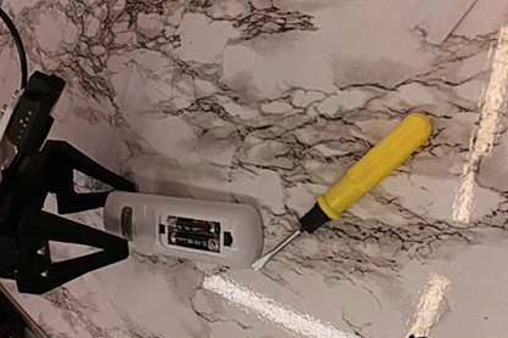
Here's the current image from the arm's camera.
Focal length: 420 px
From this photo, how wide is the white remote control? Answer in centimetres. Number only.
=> 4.5
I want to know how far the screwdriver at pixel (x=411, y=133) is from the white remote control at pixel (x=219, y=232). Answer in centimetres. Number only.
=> 14.3
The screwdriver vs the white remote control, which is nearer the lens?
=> screwdriver
